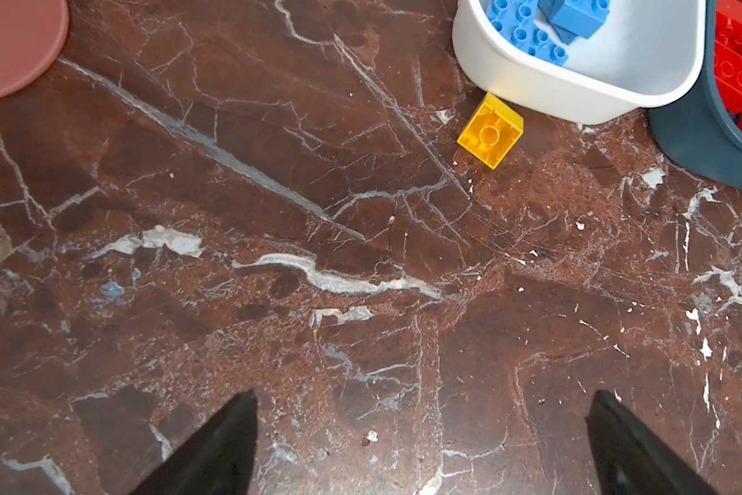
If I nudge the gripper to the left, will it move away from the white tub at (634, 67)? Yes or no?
yes
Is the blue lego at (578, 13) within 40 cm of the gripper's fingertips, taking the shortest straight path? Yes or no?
yes
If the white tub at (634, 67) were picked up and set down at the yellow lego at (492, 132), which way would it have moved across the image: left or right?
left
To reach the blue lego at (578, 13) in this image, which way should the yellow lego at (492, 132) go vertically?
up
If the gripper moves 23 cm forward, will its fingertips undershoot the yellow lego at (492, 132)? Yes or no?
no
